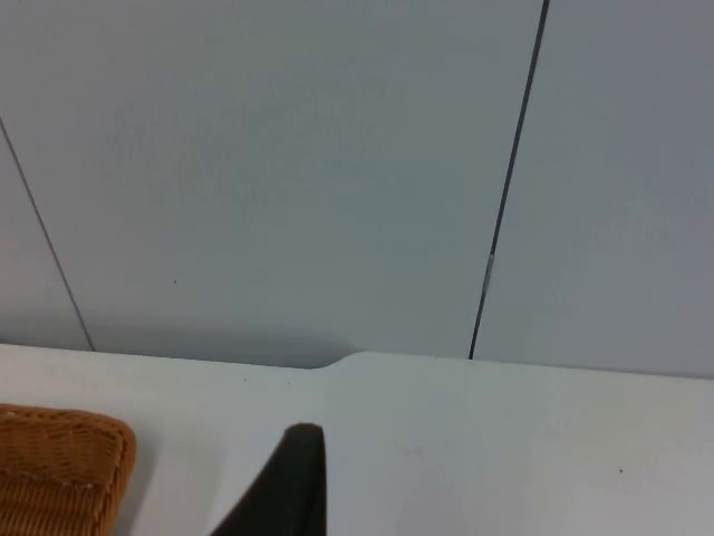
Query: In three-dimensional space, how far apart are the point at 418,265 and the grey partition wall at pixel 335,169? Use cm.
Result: 12.8
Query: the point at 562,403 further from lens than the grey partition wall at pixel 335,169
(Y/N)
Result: Y.
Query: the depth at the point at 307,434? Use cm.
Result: 11.1
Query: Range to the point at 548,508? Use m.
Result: 0.593
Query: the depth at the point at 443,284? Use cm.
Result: 63.6
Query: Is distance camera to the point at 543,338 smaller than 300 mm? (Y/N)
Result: N.
